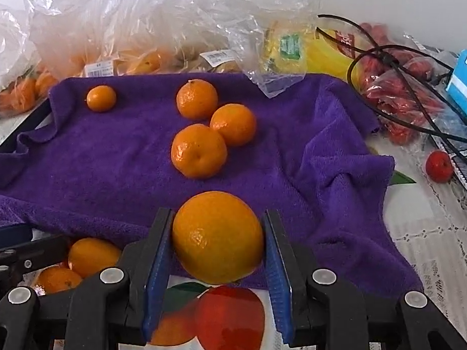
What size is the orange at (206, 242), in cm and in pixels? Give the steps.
True size ~ 3.1 cm
Endpoints: (177, 258), (257, 217)
Size in pixels = sqrt((257 - 177)**2 + (258 - 217)**2) = 90 px
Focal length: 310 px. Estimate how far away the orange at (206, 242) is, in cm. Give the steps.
Depth = focal length * true size / size in pixels = 310 * 3.1 / 90 = 10.7 cm
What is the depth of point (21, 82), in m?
0.391
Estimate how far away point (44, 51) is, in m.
0.315
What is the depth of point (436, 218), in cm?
18.9
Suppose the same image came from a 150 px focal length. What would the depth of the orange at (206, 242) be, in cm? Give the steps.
Depth = focal length * true size / size in pixels = 150 * 3.1 / 90 = 5.2 cm
